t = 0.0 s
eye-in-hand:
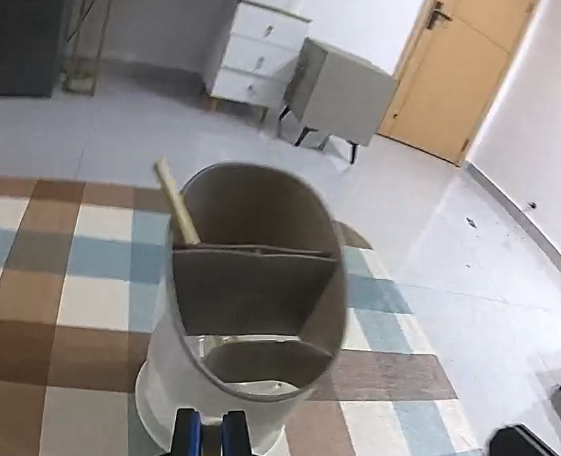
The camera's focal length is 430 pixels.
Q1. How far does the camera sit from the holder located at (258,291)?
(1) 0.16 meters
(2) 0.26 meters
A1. 2

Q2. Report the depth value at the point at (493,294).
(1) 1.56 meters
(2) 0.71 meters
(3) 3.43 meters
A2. 1

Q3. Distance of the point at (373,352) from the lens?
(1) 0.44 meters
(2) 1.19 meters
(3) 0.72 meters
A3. 1

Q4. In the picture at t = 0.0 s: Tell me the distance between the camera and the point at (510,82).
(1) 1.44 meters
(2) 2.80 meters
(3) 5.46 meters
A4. 2

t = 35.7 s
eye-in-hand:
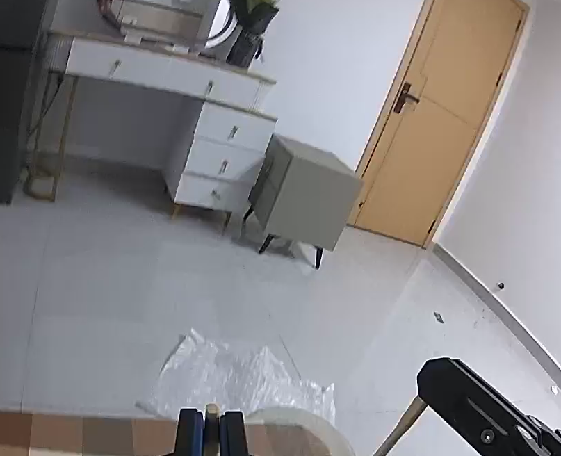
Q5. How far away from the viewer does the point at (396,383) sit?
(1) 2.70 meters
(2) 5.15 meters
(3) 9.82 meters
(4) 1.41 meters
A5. 4

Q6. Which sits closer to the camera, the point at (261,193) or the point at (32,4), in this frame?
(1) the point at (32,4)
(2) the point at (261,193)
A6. 1

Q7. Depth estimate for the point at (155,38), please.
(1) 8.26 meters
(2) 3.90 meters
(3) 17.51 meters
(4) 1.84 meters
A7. 4

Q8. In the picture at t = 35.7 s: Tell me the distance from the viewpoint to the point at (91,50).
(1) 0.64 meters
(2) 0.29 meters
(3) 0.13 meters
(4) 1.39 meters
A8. 4

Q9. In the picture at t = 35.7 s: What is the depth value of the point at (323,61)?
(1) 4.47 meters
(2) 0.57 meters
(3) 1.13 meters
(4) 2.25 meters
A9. 4

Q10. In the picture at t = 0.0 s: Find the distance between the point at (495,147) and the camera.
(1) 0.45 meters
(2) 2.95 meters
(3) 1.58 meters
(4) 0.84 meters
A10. 2

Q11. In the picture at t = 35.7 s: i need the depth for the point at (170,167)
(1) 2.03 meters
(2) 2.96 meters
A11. 1

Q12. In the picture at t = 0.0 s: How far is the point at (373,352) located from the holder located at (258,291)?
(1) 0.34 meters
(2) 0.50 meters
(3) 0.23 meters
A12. 3

